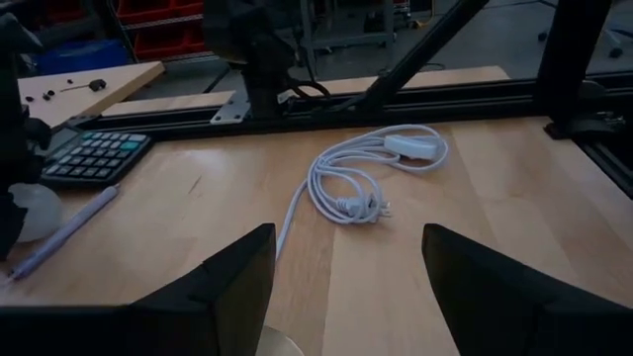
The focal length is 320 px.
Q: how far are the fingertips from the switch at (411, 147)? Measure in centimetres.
25.0 centimetres

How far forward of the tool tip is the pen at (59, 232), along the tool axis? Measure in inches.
7.5 inches

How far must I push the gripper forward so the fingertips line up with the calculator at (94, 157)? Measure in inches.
12.3 inches

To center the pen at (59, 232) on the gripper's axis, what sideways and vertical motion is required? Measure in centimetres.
27.8 centimetres left, then 10.7 centimetres down

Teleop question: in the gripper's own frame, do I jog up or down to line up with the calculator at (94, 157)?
down

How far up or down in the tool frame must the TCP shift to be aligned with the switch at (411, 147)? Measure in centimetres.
2.8 centimetres down

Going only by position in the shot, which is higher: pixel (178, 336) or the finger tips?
the finger tips

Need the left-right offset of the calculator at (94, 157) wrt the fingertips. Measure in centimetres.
31.2 centimetres left

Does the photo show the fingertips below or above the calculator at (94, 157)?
below

